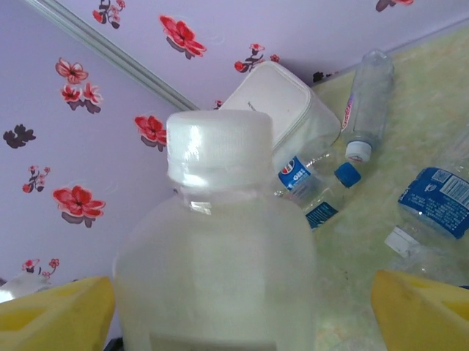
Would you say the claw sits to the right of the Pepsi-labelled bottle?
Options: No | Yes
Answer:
No
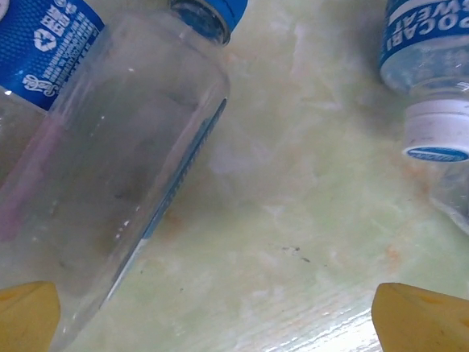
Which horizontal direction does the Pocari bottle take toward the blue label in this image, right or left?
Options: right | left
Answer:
left
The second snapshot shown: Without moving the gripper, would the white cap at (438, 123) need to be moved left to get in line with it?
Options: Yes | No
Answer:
Yes
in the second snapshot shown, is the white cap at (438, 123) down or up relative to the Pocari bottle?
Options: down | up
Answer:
up
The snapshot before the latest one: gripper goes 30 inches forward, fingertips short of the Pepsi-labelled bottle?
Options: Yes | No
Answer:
No
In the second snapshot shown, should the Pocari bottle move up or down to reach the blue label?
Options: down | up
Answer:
up
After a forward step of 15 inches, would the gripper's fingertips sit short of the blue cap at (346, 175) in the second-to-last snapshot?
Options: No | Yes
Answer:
No
